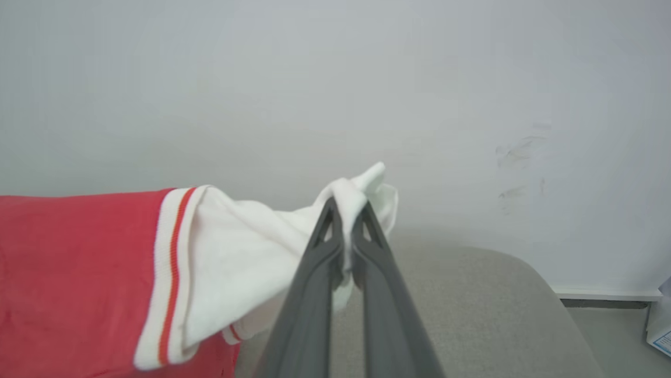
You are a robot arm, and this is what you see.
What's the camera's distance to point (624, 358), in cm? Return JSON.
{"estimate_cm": 60.7}
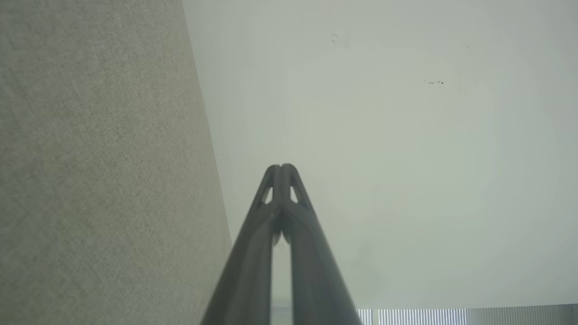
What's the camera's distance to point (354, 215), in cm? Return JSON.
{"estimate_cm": 85.8}
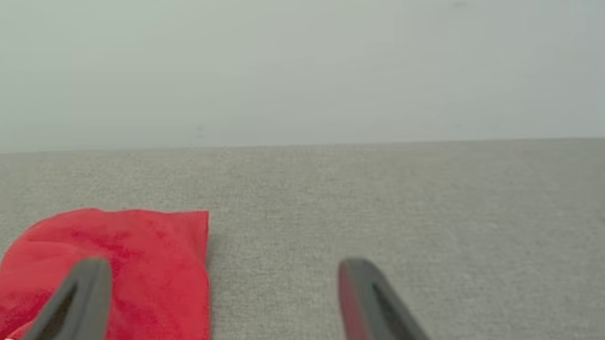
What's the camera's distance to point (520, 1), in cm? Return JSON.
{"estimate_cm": 62.3}
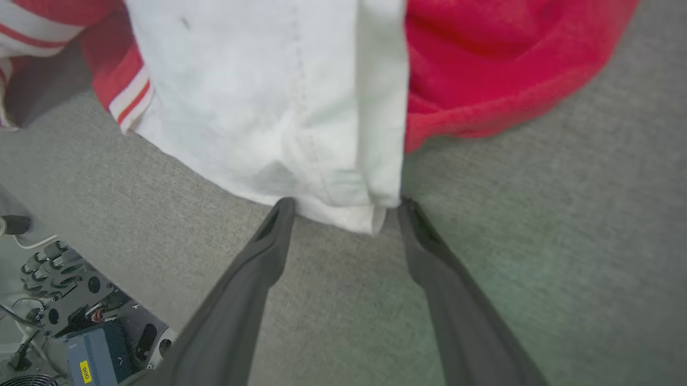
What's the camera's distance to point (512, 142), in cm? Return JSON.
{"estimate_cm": 8.7}
